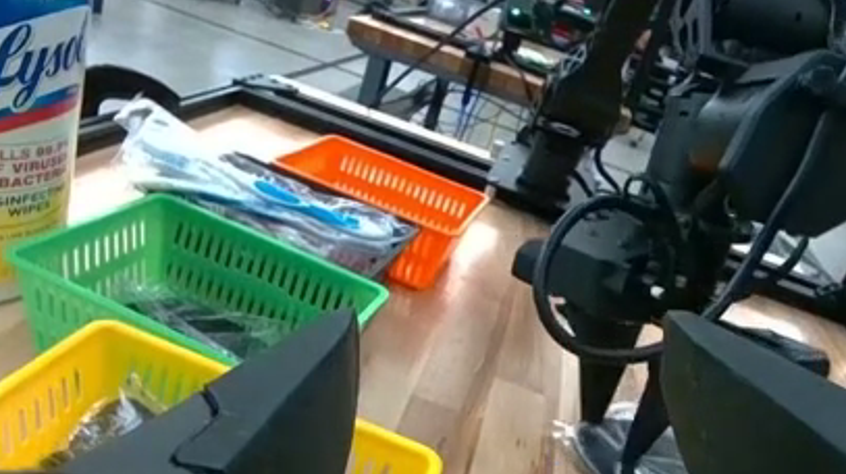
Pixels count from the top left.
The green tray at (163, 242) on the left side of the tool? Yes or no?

yes

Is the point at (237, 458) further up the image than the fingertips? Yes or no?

no

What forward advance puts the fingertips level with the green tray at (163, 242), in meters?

0.28 m

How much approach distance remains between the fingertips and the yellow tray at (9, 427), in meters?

0.10 m

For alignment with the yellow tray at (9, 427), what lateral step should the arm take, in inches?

left 7 in

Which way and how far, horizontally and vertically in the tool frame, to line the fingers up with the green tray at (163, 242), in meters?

left 0.19 m / down 0.09 m

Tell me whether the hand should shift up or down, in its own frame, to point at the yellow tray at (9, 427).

down

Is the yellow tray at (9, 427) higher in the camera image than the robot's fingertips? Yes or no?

no

